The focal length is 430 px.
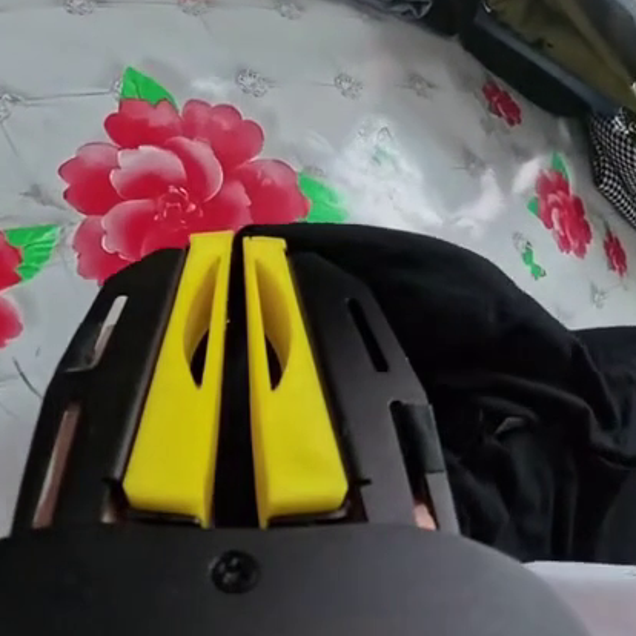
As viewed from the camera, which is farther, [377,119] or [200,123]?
[377,119]

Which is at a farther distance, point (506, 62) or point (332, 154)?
point (506, 62)

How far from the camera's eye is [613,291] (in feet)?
2.261

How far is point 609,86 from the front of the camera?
561 millimetres

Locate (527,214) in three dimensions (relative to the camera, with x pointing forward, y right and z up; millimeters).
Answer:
(595, 314, 140)

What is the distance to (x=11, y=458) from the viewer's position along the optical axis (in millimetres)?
264

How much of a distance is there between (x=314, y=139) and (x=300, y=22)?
17.8 centimetres

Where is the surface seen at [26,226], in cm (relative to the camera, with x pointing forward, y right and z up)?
(29.3, -23.5, 6.8)

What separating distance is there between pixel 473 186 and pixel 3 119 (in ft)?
1.817

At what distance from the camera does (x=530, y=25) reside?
53.2 cm

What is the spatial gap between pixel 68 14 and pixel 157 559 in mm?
493

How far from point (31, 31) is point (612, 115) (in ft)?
2.998

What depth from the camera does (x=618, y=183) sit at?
70.4cm

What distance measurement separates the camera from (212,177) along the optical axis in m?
0.373

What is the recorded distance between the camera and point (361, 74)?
487 mm

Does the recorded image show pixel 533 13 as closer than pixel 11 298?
No

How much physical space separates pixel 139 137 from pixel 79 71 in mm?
96

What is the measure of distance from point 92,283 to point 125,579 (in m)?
0.314

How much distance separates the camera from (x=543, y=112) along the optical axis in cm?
68.8

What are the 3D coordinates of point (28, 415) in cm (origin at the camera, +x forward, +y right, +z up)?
(27.6, -21.1, -8.2)

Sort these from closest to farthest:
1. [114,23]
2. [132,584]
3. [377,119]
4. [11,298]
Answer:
[132,584], [11,298], [114,23], [377,119]

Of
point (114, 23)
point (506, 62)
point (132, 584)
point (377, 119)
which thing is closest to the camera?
point (132, 584)

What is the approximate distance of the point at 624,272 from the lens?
2.376ft
